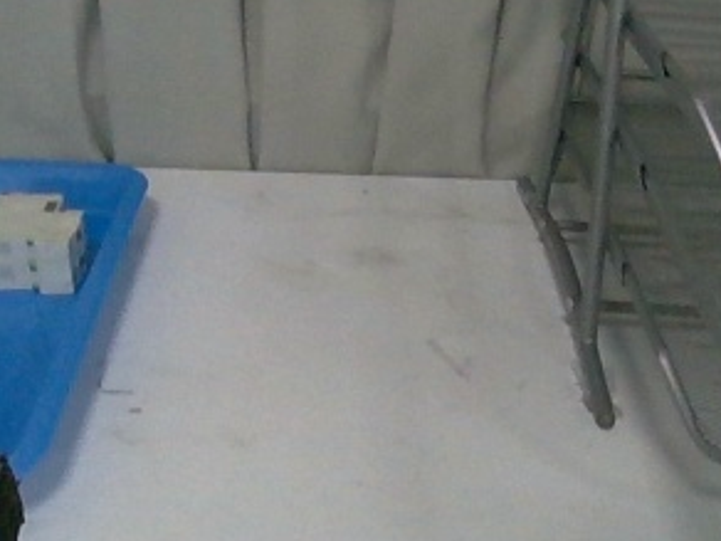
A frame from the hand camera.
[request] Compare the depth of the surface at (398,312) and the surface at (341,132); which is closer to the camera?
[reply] surface at (398,312)
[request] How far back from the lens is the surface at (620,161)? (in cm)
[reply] 59.7
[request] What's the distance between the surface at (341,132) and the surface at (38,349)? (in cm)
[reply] 28.1
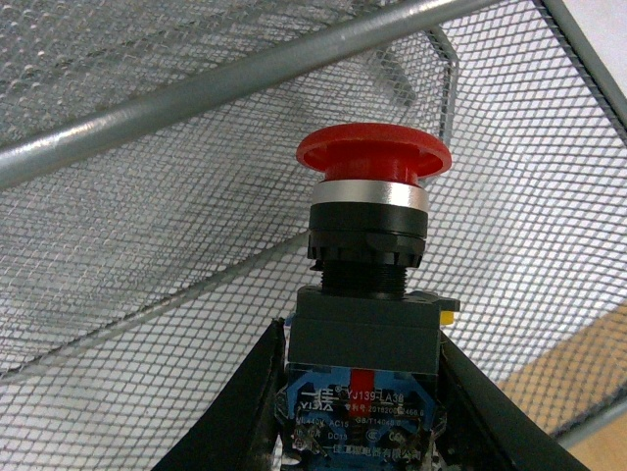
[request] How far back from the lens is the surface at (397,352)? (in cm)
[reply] 7.7
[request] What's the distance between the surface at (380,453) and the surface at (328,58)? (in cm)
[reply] 8.8
